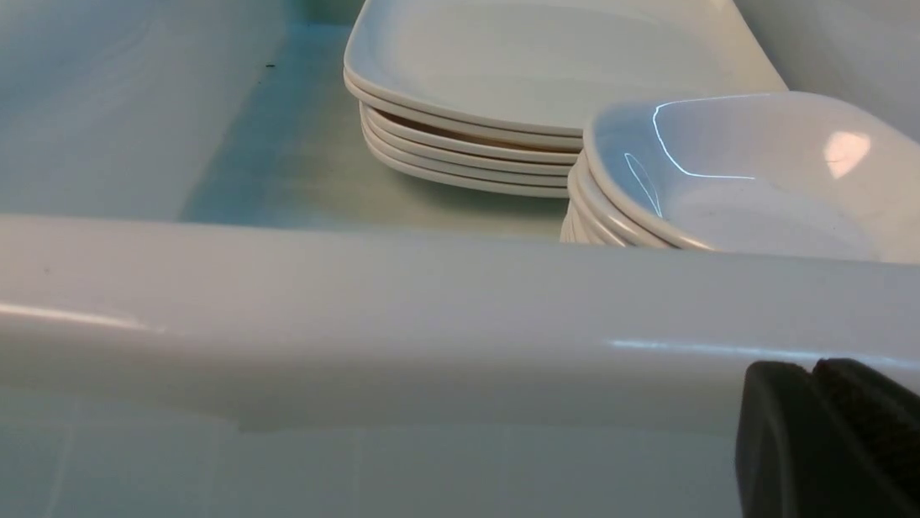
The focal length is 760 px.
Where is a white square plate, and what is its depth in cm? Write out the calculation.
Location: (497, 44)
Edges: (353, 31), (769, 62)
Apparent span = √((769 - 353)² + (62 - 31)²) = 417 px
Actual span ≈ 24.0 cm
Distance from the camera = focal length · actual span / apparent span = 760 · 24.0 / 417 = 43.7 cm
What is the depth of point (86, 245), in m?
0.127
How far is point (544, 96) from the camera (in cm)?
41.4
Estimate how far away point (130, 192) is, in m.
0.344
